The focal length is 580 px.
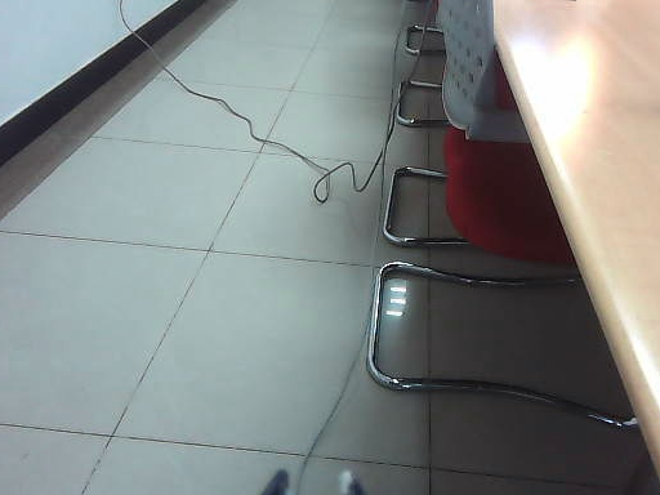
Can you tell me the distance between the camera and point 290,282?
1.531m

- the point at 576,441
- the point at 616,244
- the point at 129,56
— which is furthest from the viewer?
the point at 129,56

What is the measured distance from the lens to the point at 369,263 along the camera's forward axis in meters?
1.593

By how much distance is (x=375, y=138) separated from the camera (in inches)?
87.74

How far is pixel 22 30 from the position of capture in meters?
2.102

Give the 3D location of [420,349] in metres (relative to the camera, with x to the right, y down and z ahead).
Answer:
(0.211, 0.239, 1.338)

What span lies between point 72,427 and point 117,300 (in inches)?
14.74

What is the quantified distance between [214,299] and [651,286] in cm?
125.7

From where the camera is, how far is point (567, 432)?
3.750 ft

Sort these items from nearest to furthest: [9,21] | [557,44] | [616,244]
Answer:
[616,244], [557,44], [9,21]

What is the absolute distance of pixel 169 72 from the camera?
9.080 ft

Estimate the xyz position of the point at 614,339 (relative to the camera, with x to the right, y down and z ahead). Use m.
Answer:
(0.149, 0.048, 0.296)

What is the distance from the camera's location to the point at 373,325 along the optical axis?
1.383 meters

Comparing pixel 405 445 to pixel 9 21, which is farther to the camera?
pixel 9 21

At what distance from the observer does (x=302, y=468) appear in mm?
1095

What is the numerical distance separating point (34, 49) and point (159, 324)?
1320 millimetres

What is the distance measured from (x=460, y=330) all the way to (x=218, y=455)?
62.2 cm

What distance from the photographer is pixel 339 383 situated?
4.119 feet

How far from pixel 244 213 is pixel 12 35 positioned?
40.76 inches

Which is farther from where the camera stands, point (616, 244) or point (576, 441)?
point (576, 441)

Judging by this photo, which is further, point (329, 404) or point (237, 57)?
point (237, 57)

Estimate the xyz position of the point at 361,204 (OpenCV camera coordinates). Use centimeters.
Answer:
(10.0, -13.7, 184.5)

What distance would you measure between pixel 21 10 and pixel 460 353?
188.0 centimetres
